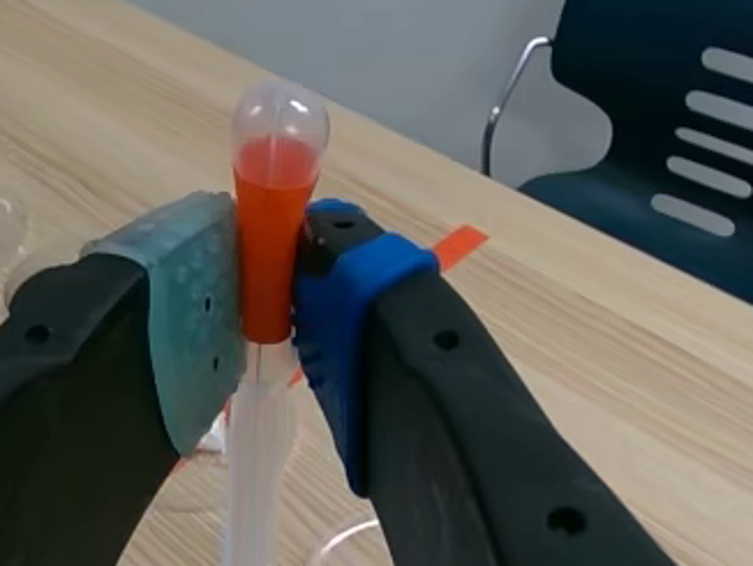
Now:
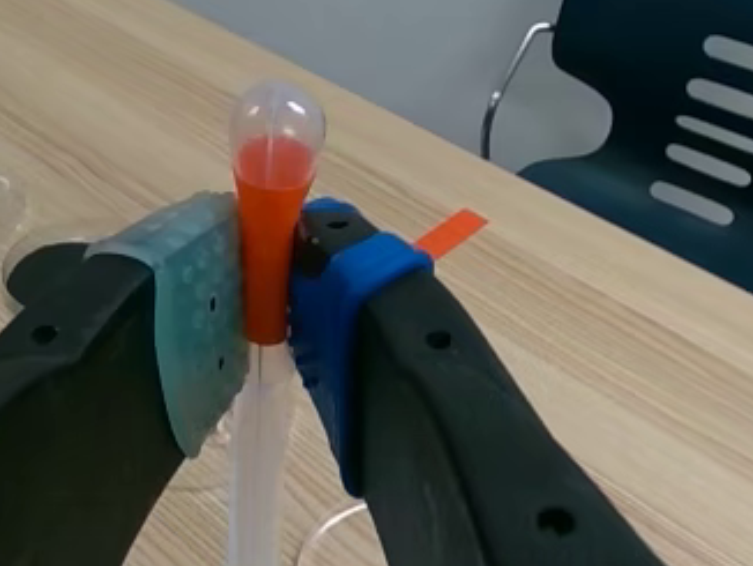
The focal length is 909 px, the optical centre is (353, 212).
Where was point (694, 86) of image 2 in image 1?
[693, 98]
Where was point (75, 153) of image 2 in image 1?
[76, 175]
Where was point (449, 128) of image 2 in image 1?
[448, 144]
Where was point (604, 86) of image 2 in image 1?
[603, 100]
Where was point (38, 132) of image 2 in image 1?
[39, 155]
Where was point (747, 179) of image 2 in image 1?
[748, 190]
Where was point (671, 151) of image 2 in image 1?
[671, 163]
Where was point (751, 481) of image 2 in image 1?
out of view
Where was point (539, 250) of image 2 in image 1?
[540, 265]
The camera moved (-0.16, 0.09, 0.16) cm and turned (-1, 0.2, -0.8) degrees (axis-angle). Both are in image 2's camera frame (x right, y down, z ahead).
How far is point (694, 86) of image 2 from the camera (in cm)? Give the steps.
In image 1: (693, 98)
Lens distortion: small
With the camera's turn undone = (693, 98) rotated by (1, -0.2, 0.8) degrees = (692, 87)
Shift in x = 692 - 694 = -2 px, too small to triangulate
Depth by eye ≈ 108.9 cm
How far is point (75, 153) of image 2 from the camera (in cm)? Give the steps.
In image 1: (76, 175)
Lens distortion: small
With the camera's turn undone = (76, 175) rotated by (1, -0.2, 0.8) degrees = (73, 155)
Shift in x = 73 - 75 = -2 px, too small to triangulate
Depth by eye ≈ 58.3 cm
